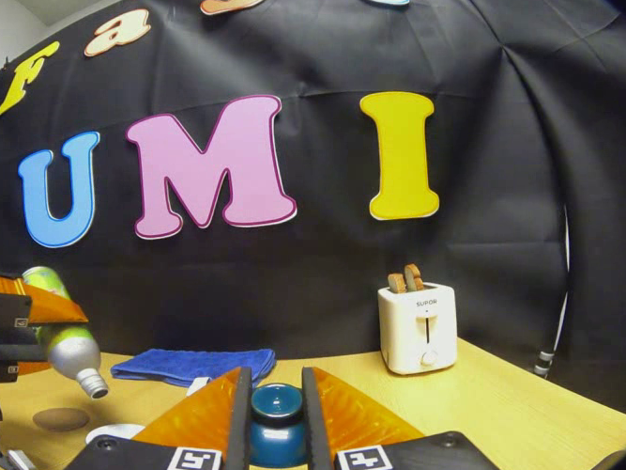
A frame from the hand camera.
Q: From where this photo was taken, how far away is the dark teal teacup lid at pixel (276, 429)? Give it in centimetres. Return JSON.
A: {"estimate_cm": 9.2}
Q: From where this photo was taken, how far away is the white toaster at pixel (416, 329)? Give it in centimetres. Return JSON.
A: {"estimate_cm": 44.0}
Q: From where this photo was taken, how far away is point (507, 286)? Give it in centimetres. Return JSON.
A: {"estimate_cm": 51.5}
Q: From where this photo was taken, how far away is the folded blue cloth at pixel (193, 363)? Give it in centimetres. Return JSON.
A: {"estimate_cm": 57.4}
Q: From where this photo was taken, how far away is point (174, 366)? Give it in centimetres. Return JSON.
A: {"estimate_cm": 55.1}
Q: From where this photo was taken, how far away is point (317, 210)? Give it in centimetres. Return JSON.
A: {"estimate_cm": 61.3}
